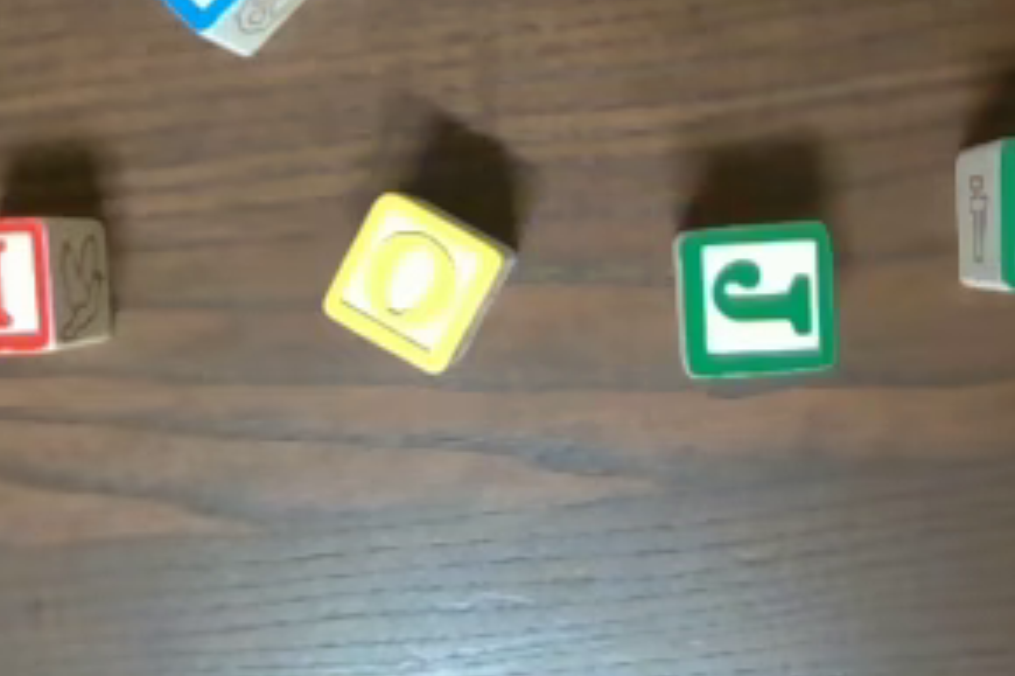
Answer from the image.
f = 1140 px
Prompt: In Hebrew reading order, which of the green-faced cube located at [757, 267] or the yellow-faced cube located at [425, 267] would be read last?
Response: the yellow-faced cube

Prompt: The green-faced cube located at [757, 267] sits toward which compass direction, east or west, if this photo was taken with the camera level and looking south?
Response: west

